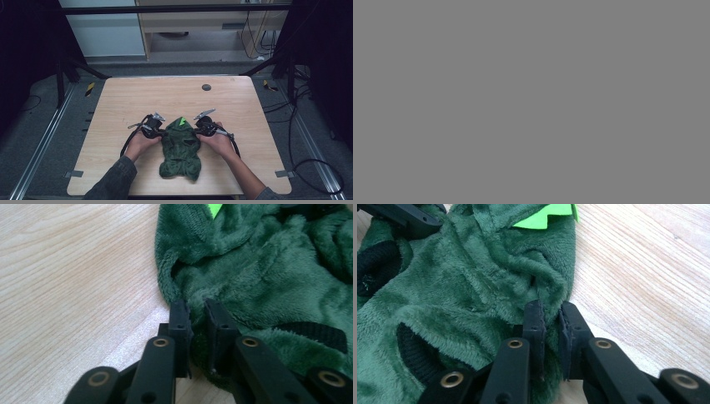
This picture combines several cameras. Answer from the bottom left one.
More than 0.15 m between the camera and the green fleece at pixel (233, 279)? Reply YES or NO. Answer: NO
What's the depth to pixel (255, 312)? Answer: About 0.090 m.
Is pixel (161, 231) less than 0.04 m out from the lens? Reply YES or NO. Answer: NO
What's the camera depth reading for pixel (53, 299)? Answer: Approximately 0.110 m.
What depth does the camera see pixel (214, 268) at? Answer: Approximately 0.101 m.
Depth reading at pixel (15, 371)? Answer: I'd estimate 0.097 m.
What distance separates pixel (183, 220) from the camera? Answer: I'd estimate 0.100 m.
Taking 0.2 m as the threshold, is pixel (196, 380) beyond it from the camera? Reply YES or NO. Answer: NO
